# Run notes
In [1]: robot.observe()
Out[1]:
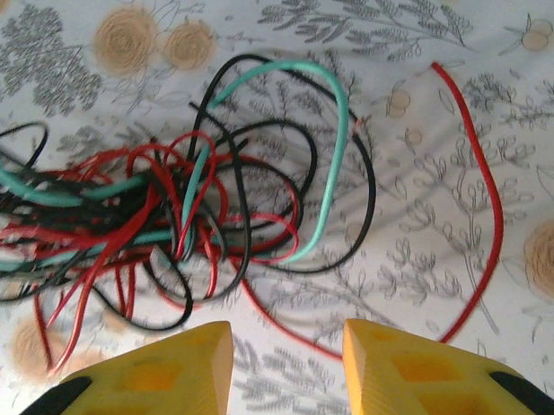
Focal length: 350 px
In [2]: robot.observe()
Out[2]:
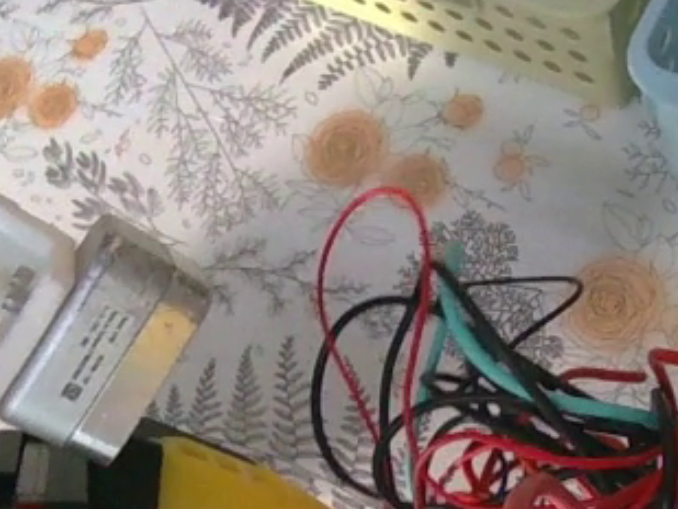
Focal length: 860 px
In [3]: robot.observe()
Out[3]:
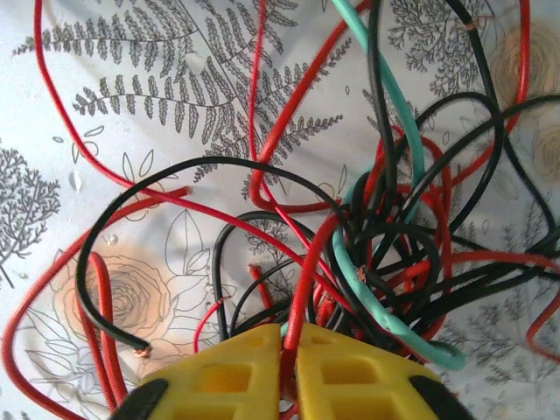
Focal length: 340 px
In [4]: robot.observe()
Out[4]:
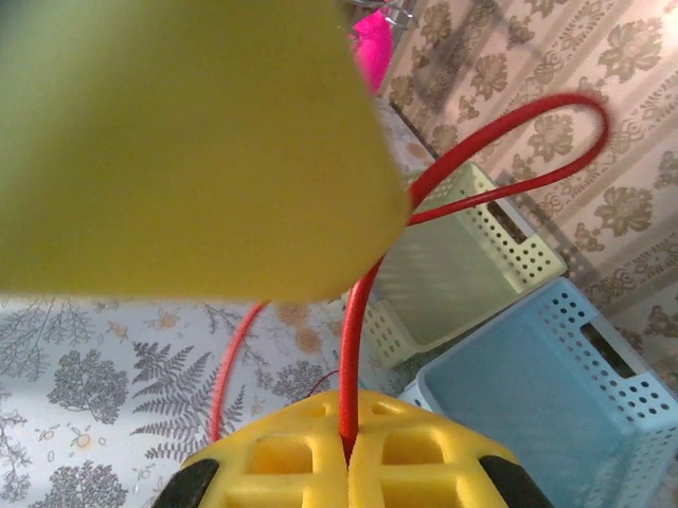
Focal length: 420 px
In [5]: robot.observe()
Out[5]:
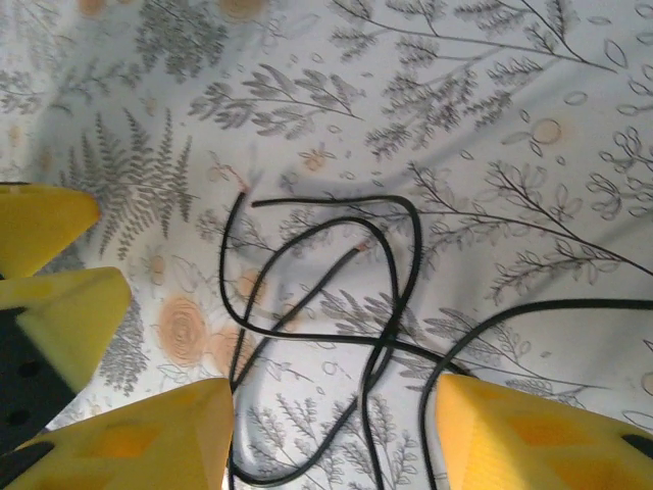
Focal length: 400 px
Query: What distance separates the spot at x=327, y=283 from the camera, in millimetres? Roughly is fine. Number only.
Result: 181
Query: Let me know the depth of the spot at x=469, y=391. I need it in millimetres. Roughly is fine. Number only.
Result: 80
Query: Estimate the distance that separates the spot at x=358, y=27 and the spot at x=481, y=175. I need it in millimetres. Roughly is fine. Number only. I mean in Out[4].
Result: 275
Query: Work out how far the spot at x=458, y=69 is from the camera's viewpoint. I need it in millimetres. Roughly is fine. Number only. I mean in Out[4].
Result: 685
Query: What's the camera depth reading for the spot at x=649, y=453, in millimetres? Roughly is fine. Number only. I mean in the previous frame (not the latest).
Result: 443
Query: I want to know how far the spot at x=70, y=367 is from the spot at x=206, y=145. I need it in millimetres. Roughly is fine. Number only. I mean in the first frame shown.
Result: 162
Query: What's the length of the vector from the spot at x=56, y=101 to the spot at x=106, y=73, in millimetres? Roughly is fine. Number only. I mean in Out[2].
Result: 32
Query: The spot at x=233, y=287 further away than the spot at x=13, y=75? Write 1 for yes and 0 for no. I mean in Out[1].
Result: 0
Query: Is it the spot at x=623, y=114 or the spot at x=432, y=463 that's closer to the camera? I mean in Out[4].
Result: spot at x=432, y=463
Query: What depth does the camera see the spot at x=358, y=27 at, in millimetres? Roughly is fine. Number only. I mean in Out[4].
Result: 579
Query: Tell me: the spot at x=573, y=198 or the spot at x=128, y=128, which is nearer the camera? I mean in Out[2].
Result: spot at x=573, y=198
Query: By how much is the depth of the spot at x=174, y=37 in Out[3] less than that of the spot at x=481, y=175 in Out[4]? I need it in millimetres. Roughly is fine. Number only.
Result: 493
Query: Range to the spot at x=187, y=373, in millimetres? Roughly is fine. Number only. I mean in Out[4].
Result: 389
